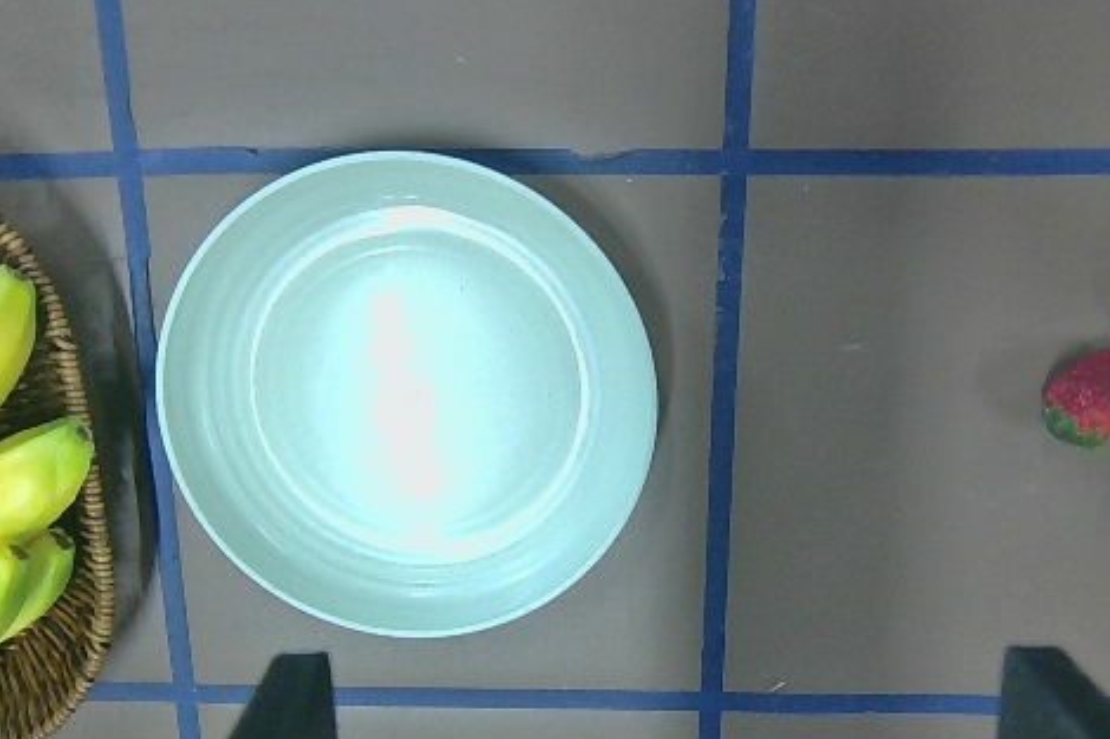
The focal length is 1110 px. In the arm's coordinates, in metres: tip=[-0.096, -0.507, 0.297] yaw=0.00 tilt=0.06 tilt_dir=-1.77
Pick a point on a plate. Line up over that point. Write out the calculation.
Plate: pixel (402, 388)
Where the gripper would land: (639, 319)
Gap right in the image ≈ -0.095 m
Gap up in the image ≈ -0.030 m
Image right, in the arm's axes = (cos(yaw), sin(yaw)) = (cos(0.00), sin(0.00)) = (1.000, 0.000)
Image up, in the arm's axes = (-sin(yaw), cos(yaw)) = (0.000, 1.000)
Move = gap right * image right + gap up * image up = -0.095 * (1.000, 0.000) + (-0.030) * (0.000, 1.000) = (-0.095, -0.030) m
Target = tip + move = (-0.096, -0.507) + (-0.095, -0.030) = (-0.191, -0.537) m
Length of the move = sqrt((-0.095)^2 + (-0.030)^2) = 0.100 m
Already lined up (within 0.02 m)? 0.100 >= 0.02, so no
